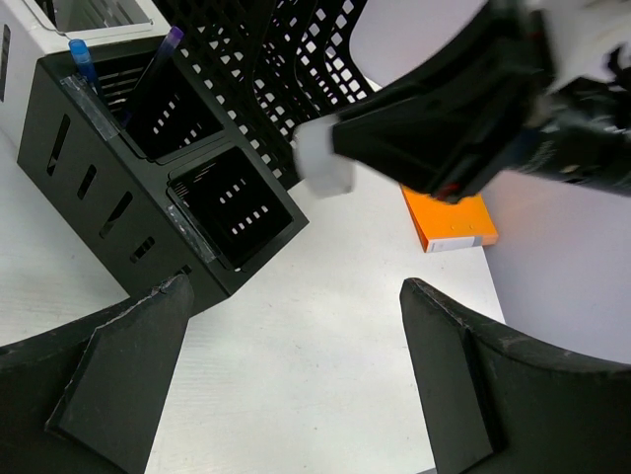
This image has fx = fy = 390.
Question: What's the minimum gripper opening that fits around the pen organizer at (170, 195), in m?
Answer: 0.186

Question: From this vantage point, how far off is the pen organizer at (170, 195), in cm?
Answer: 25.5

